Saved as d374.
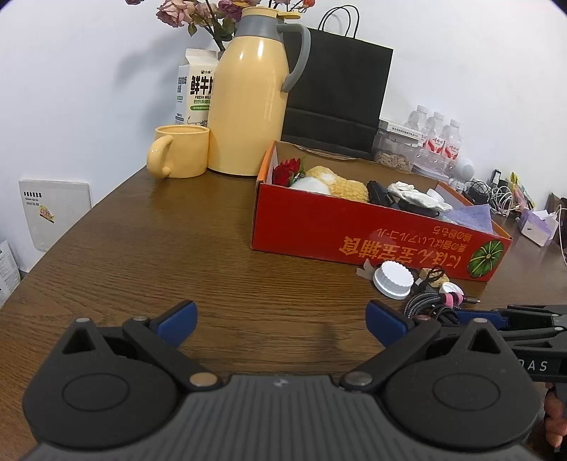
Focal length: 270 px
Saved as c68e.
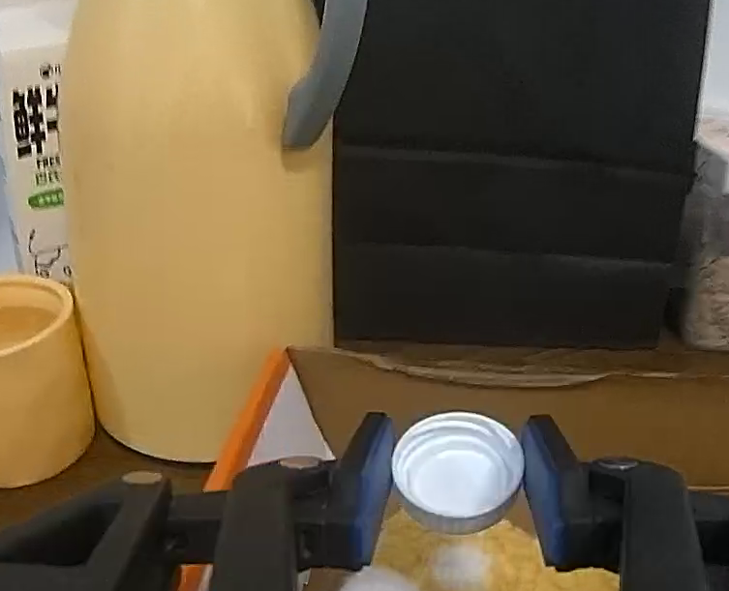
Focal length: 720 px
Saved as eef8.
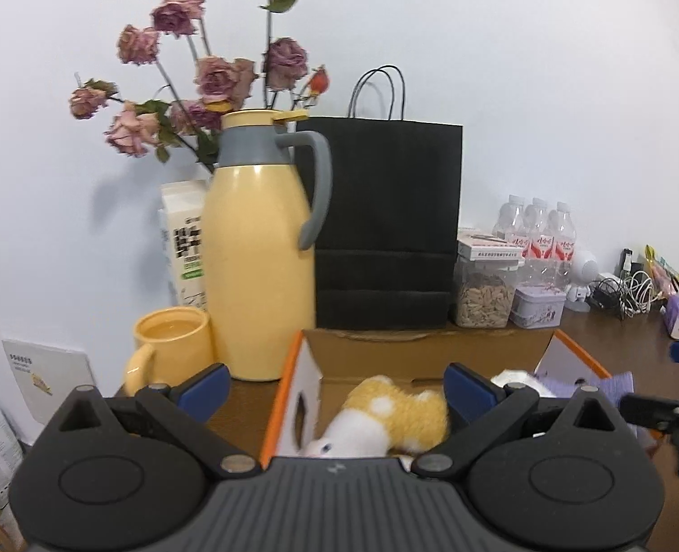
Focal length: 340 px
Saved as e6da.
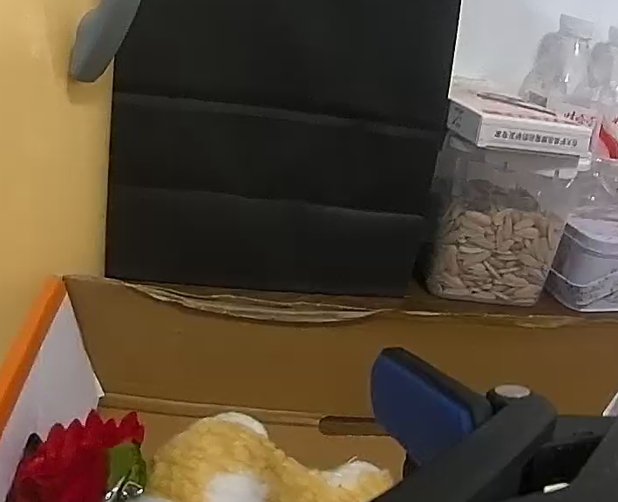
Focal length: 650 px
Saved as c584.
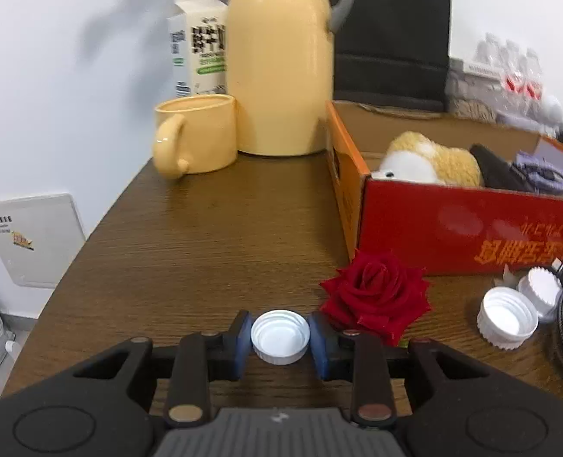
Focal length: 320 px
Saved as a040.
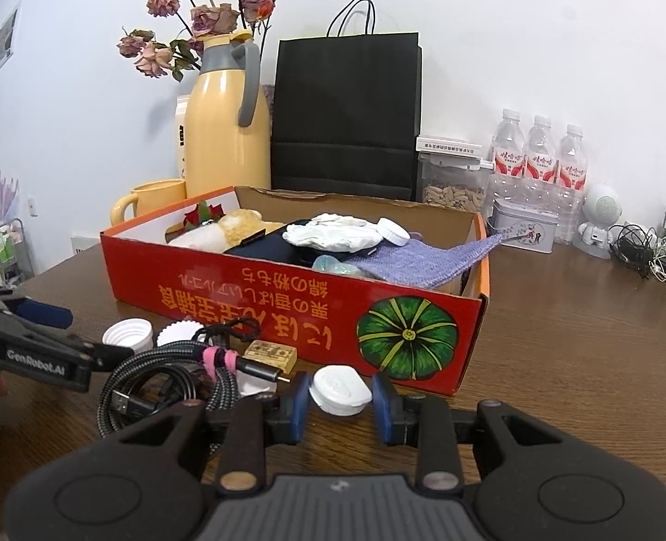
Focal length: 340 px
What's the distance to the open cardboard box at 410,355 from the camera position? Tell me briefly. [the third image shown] Somewhere near 379 millimetres.
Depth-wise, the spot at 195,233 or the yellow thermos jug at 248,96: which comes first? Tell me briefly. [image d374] That's the spot at 195,233.
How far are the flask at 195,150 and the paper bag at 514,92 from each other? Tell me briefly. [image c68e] Close to 216 millimetres.
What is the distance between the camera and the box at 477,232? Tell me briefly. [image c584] The camera is 182 millimetres from the box at 477,232.
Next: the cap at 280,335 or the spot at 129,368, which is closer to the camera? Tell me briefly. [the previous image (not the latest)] Closer: the spot at 129,368
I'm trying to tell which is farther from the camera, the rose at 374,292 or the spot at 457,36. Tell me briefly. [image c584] My answer is the spot at 457,36.
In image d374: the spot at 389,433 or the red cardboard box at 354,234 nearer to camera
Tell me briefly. Looks like the spot at 389,433.
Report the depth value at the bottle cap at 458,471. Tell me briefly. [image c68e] About 134 millimetres.
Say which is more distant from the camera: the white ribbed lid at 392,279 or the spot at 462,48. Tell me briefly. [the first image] The spot at 462,48 is the more distant one.
